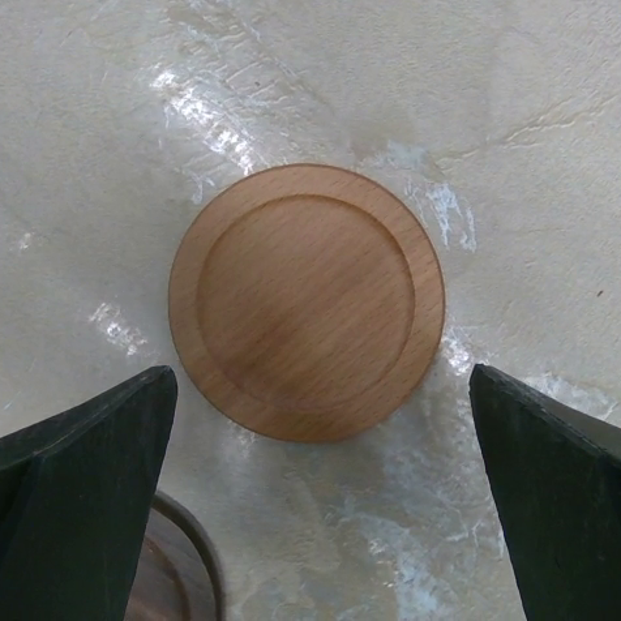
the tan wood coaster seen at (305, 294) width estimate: 3.6 in
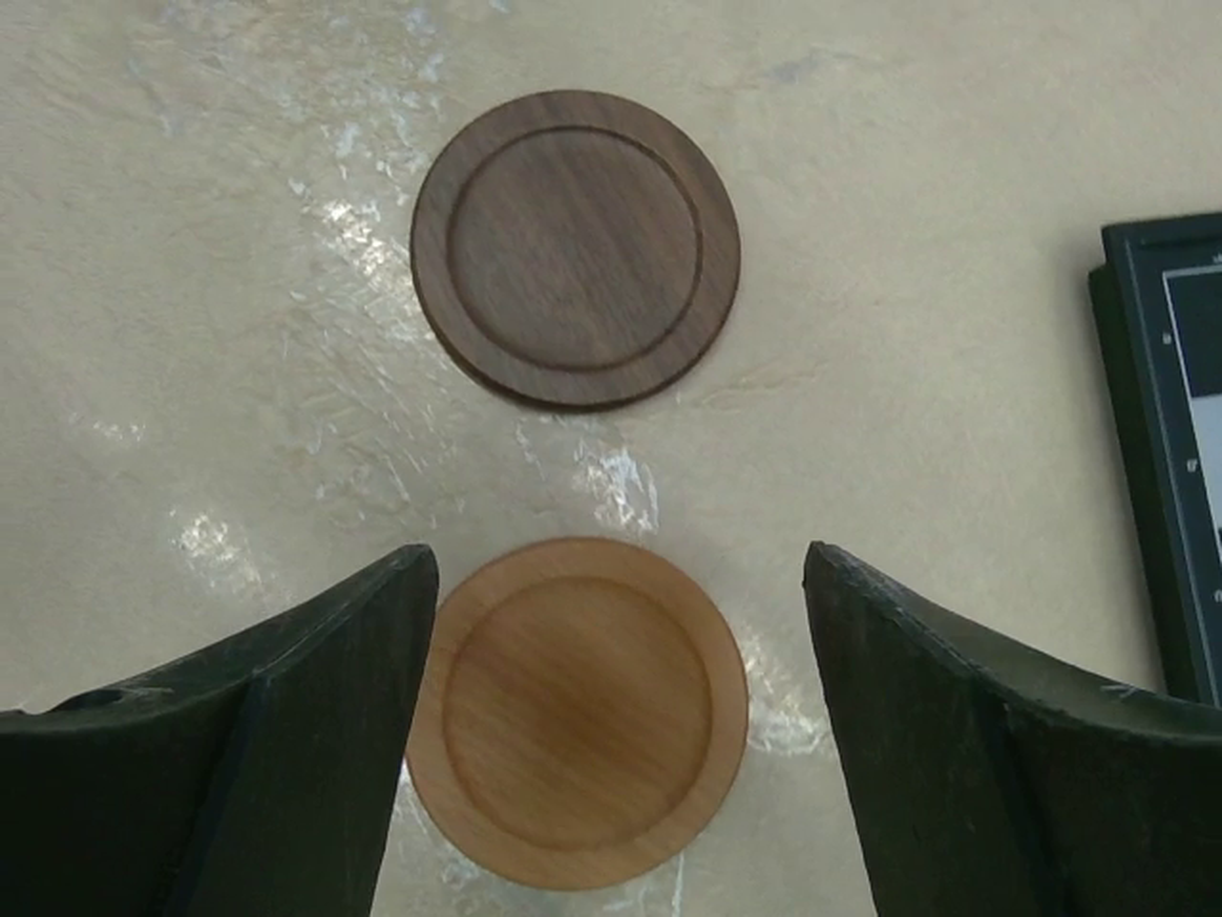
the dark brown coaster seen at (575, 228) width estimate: 3.5 in
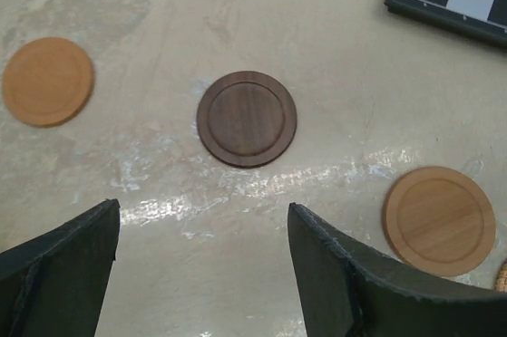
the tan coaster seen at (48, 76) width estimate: 3.5 in
